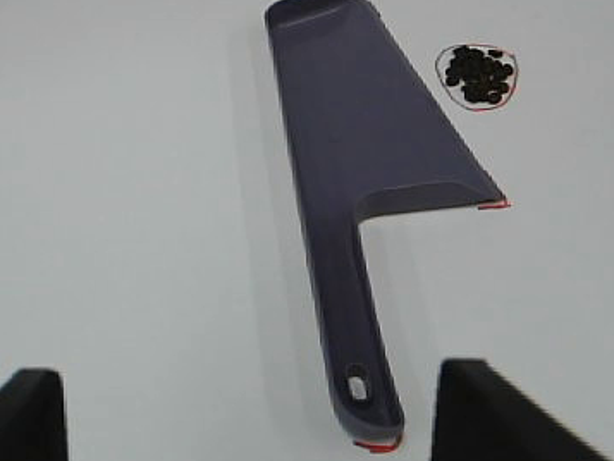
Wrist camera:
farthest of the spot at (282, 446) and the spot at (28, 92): spot at (28, 92)
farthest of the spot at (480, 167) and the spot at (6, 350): spot at (480, 167)
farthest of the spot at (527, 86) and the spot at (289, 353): spot at (527, 86)
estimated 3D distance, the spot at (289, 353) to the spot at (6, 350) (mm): 143
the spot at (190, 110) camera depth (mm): 531
